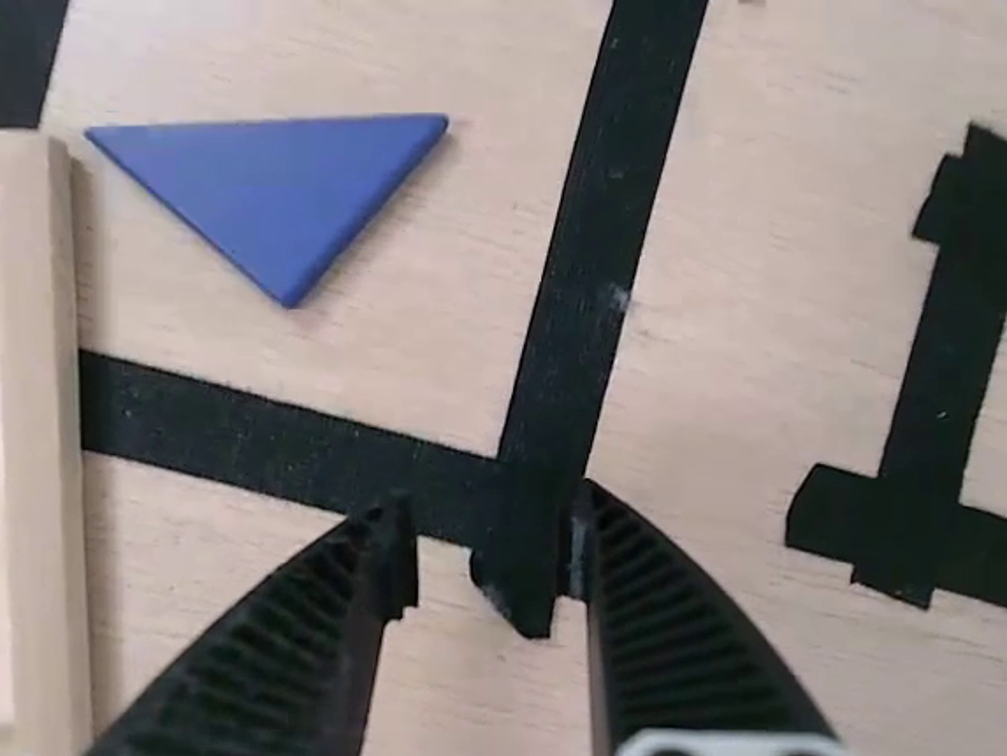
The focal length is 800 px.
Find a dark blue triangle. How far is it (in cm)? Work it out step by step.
Pixel: (275, 185)
Edges: (266, 122), (273, 300)
Apparent size = √((273 − 266)² + (300 − 122)²) = 178 px
Actual size ≈ 3.3 cm
Depth = focal length × actual size ÷ apparent size = 800 × 3.3 ÷ 178 = 14.8 cm
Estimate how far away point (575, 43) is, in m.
0.160
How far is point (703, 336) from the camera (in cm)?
16.5
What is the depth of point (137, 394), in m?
0.155
